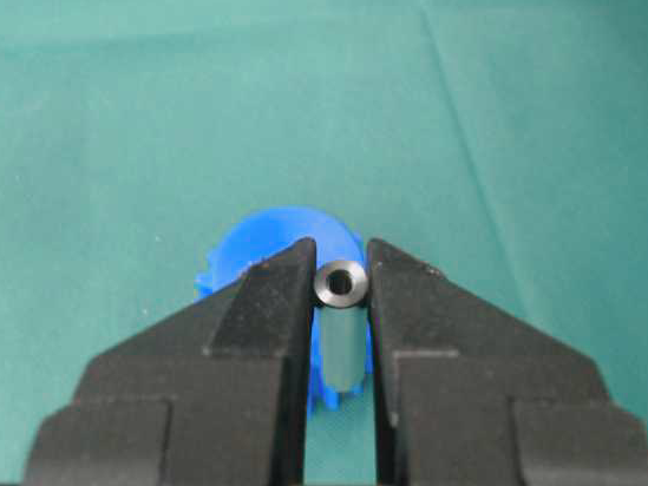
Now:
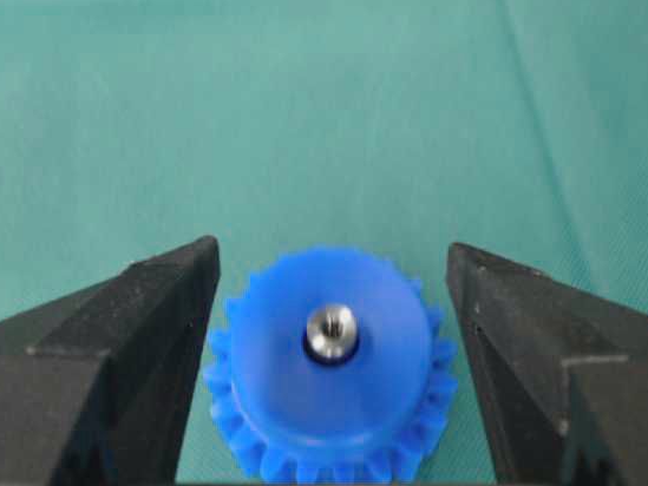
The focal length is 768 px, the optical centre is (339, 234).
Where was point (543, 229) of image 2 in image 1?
[462, 205]
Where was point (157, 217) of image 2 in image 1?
[154, 204]
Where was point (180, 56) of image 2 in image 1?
[170, 80]
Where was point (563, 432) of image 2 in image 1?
on the gripper
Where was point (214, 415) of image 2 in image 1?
hidden
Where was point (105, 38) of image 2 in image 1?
[109, 68]
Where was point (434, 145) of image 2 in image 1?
[376, 144]
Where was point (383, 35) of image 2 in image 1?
[334, 61]
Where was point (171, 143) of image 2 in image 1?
[164, 147]
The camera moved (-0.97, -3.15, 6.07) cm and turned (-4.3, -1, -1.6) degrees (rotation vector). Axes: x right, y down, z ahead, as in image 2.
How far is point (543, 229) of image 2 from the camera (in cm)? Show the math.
Match in image 1: (462, 205)
Lens distortion: small
Corrected for the turn = (462, 205) rotated by (4.3, 1, 1.6) degrees = (478, 151)
Parallax in y = 151 - 229 = -78 px
Pixels from centre = 151 - 234 = -83 px
Depth = (focal length × move down - pixels from centre × move ahead) / parallax = (768 × (-3.15) - (-83) × 6.07) / (-78) = (-2419.2 - (-503.81)) / (-78) = -1915.39 / (-78) = 24.6 cm
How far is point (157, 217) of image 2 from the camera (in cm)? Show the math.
Match in image 1: (154, 204)
Lens distortion: small
Corrected for the turn = (154, 204) rotated by (4.3, 1, 1.6) degrees = (169, 141)
Parallax in y = 141 - 217 = -76 px
Pixels from centre = 141 - 234 = -93 px
Depth = (focal length × move down - pixels from centre × move ahead) / parallax = (768 × (-3.15) - (-93) × 6.07) / (-76) = (-2419.2 - (-564.51)) / (-76) = -1854.69 / (-76) = 24.4 cm
